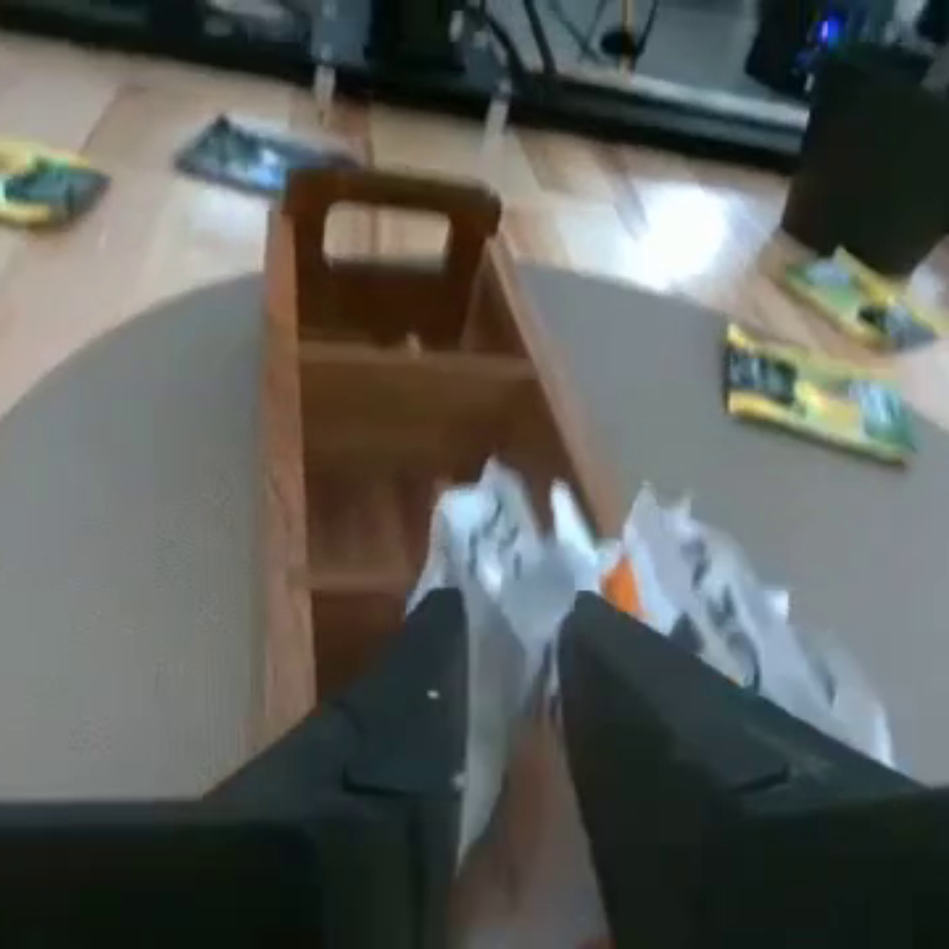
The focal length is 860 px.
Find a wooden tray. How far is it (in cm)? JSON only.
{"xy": [409, 383], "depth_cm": 22.6}
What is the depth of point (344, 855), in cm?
3.5
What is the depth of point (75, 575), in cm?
21.0
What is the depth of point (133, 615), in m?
0.204
